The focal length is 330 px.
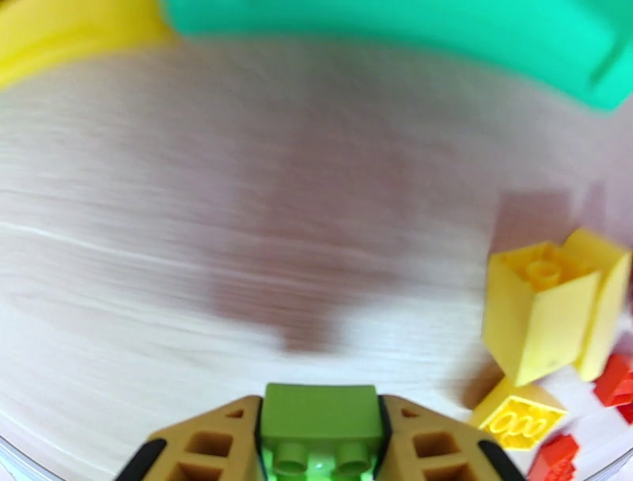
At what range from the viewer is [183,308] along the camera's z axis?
110 mm

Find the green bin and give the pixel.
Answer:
(395,32)

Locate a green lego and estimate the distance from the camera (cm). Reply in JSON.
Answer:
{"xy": [320, 404], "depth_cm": 7.8}

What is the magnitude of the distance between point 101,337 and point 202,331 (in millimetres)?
51

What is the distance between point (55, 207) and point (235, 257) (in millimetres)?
77

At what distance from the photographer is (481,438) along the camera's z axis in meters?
0.06

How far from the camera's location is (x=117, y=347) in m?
0.12

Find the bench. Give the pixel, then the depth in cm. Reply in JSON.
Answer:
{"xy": [237, 238], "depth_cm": 10.2}

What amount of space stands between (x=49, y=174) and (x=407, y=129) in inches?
5.06

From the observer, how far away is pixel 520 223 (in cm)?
10.5

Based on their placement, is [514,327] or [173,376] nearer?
[514,327]

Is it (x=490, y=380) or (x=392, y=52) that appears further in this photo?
(x=490, y=380)

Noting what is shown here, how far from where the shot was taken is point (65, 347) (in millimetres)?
117

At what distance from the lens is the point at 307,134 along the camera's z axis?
92 mm

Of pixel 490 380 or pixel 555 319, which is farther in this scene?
pixel 490 380

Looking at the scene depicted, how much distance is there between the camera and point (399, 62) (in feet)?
0.28

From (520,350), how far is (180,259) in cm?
11.6

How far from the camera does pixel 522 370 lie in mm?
89

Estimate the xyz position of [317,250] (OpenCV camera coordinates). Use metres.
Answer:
(0.000, 0.001, 0.105)

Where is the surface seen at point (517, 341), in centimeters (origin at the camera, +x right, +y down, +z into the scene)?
(6.5, 3.1, 9.1)
